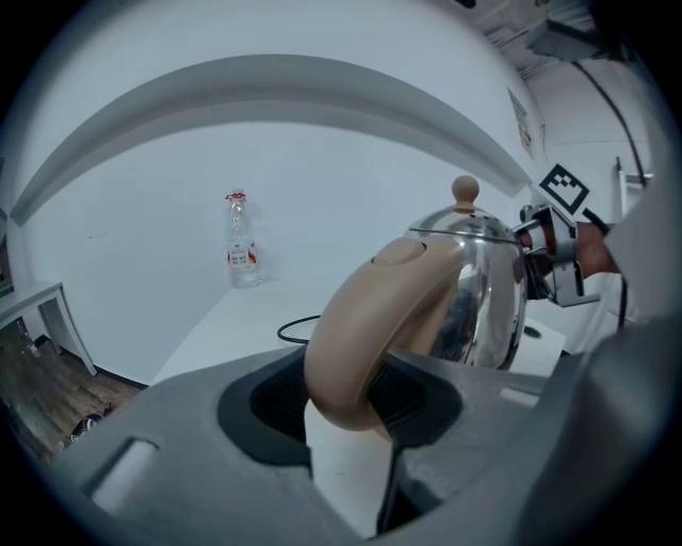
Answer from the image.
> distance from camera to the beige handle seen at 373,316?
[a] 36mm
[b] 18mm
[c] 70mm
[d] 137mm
[c] 70mm
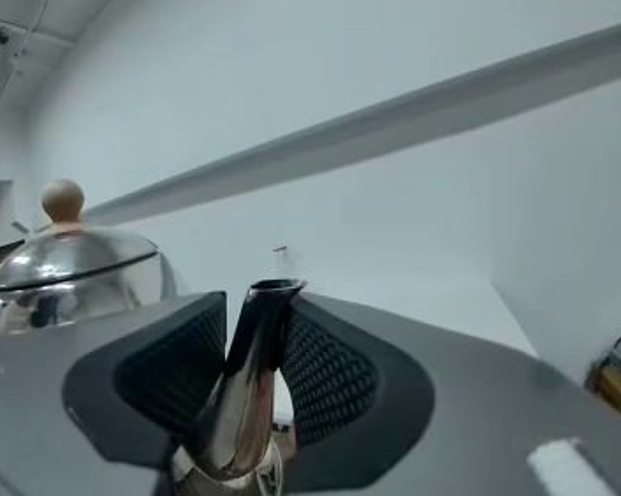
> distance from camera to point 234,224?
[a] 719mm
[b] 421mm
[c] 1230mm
[c] 1230mm
